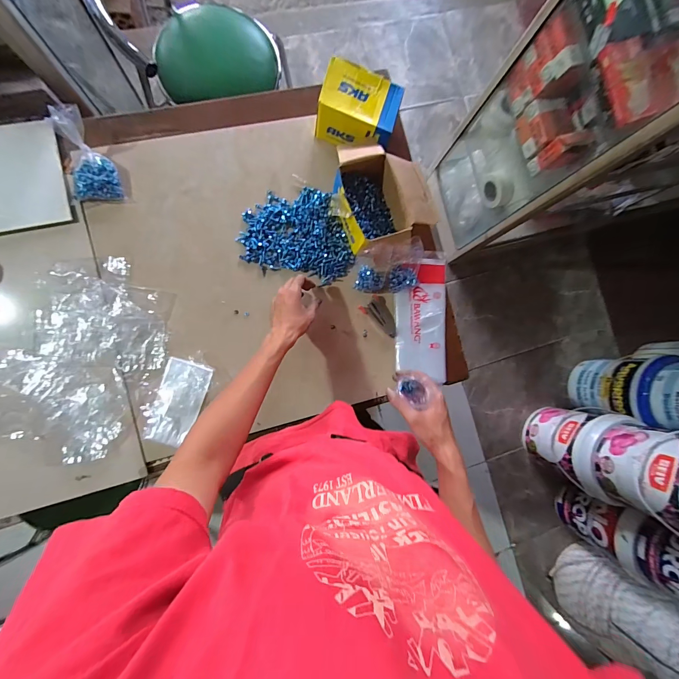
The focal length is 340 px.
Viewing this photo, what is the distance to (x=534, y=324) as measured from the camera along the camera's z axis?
159.0cm

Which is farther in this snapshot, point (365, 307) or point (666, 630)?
point (666, 630)

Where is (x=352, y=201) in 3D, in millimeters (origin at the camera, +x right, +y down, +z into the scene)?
(25, -258, 640)

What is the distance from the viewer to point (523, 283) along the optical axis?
1.528 metres

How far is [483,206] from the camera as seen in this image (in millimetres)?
1212

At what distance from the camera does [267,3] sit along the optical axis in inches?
67.71

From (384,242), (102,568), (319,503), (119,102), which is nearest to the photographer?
(102,568)

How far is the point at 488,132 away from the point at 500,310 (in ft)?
2.399

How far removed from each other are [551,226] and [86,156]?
1568 mm

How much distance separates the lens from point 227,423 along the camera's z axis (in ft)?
1.396

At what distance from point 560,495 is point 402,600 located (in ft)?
5.700

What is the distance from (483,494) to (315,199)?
4.705 ft

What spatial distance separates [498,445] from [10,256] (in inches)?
67.57

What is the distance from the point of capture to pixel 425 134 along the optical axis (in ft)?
5.070

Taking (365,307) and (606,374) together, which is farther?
(606,374)

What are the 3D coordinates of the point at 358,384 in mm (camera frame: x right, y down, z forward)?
(39, 93, 698)

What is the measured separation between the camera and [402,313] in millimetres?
715

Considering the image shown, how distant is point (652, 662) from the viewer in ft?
3.971

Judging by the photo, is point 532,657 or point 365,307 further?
point 365,307

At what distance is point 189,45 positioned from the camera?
3.178 ft

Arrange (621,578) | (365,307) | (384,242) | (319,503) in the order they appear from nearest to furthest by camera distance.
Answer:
(319,503), (384,242), (365,307), (621,578)

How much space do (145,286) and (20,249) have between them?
0.722ft

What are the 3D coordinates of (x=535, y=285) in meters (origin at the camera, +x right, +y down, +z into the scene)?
(0.887, -0.246, 1.550)
